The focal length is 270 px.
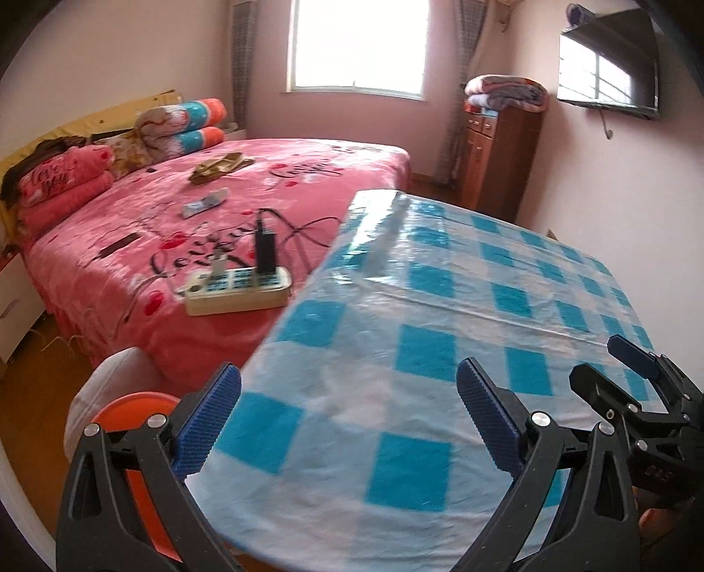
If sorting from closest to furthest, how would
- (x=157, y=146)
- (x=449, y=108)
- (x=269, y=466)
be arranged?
1. (x=269, y=466)
2. (x=157, y=146)
3. (x=449, y=108)

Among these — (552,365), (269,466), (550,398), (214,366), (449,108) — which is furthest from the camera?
(449,108)

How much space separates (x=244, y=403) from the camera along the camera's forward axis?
0.180 metres

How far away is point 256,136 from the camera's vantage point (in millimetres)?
2601

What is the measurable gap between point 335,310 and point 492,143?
1.618m

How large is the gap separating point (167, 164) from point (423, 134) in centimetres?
224.1

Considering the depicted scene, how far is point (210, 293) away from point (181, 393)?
0.621 ft

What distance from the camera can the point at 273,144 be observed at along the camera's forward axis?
155.4 centimetres

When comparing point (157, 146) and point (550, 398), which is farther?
point (157, 146)

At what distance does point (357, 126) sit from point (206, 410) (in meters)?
2.853

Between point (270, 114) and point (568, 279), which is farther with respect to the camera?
point (270, 114)

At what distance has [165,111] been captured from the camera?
1196 millimetres

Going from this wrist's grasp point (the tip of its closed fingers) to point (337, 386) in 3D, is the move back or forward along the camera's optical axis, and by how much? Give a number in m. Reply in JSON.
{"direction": "forward", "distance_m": 0.068}

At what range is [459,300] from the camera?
11.45 inches

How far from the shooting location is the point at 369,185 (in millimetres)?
838

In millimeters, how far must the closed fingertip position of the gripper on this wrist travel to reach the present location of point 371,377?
88

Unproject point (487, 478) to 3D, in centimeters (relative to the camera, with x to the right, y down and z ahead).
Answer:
(10.2, 13.9, 14.1)

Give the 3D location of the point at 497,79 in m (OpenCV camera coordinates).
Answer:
(0.851, -1.183, 1.008)

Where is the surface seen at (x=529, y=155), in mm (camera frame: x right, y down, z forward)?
(1132, -825, 1252)

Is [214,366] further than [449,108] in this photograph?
No

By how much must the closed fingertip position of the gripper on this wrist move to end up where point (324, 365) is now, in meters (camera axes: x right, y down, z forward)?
(-0.019, 0.028, 0.080)

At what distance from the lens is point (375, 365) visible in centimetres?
21.7

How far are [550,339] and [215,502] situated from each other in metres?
0.361

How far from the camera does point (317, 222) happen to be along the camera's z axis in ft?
2.036

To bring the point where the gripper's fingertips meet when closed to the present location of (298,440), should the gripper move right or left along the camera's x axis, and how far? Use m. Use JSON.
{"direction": "left", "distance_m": 0.034}

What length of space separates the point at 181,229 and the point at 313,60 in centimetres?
268.5

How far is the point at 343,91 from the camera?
2194 mm
